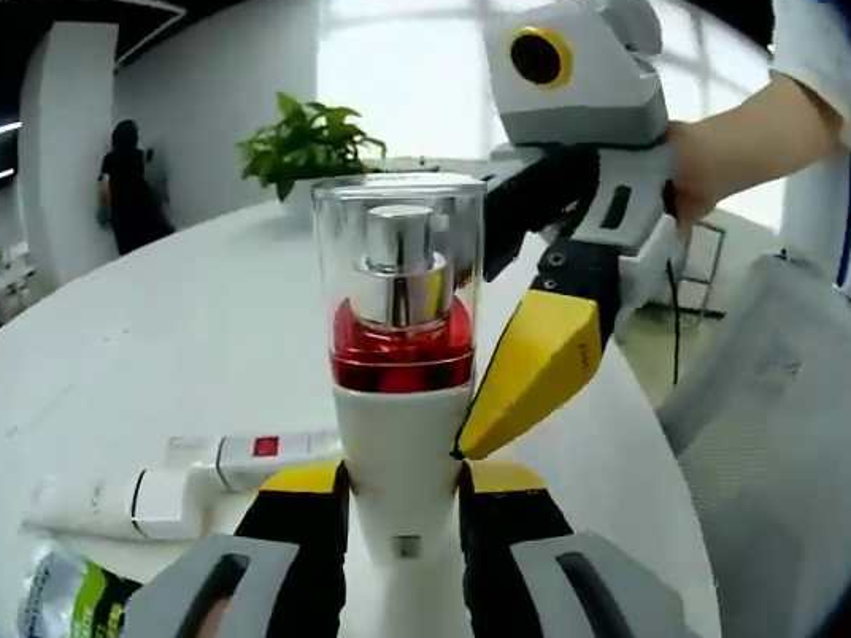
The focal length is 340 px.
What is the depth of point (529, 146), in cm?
13.6
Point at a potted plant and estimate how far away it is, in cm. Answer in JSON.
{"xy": [316, 142], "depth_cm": 77.0}
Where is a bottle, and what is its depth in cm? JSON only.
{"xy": [400, 237], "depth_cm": 6.5}
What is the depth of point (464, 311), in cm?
7.6
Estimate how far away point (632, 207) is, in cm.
8.4
